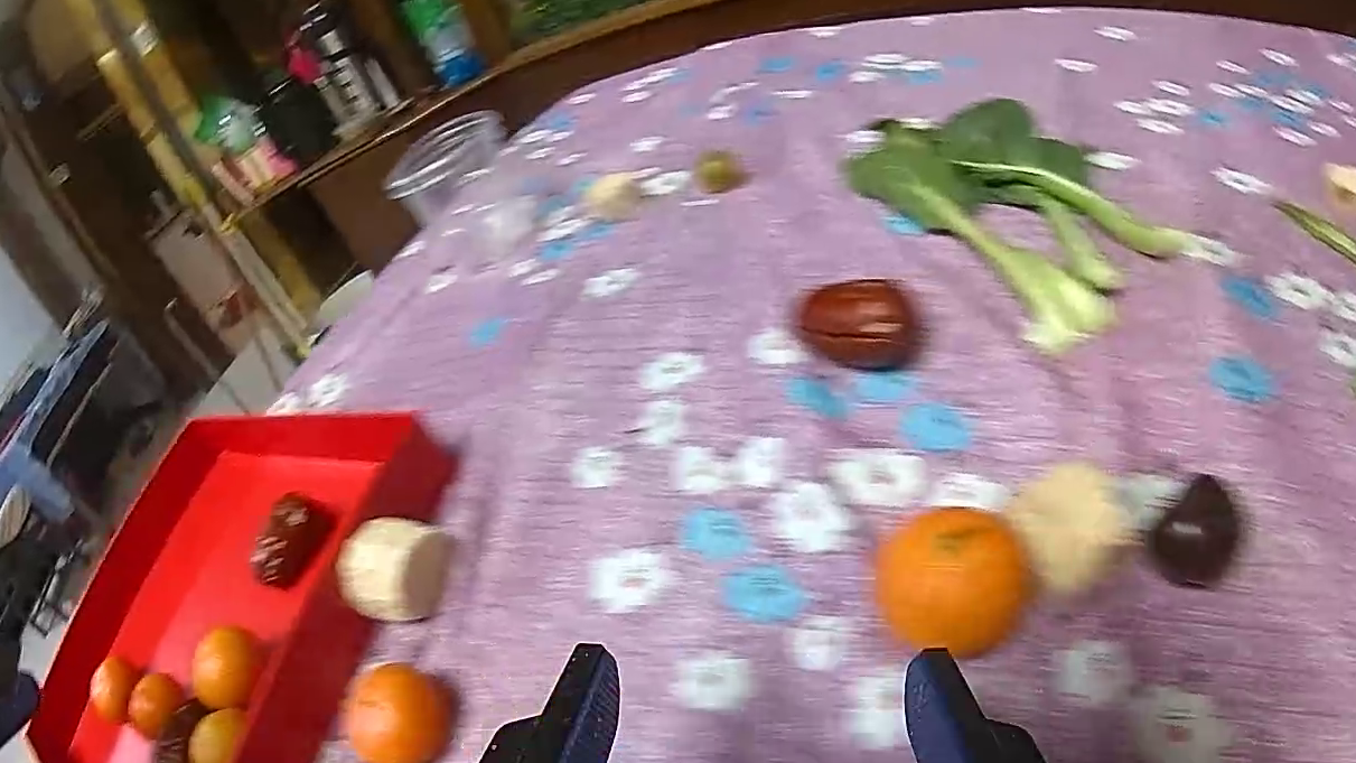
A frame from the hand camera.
How much jaw opening does the red date require? Answer in a sentence.
Edge to edge, the red date spans 3.1 cm.

Which of these is closer to the viewer: the orange or the red tray? Answer in a sentence.
Comparing the orange and the red tray, the smaller distance from the camera belongs to the orange.

How far does the red date near (859,323) sit from the dark fruit near (1195,529)? Answer in a sentence.
The segment joining the dark fruit and the red date has a length of 12.4 cm.

Looking at this photo, what's the depth of the dark fruit? Answer in a sentence.
The distance between the lens and the dark fruit is 14.4 cm.

The red tray near (207,447) is how far from the orange near (950,577)? Answer in a sentence.
In the real scene, the orange and the red tray are separated by 43.5 cm, point to point.

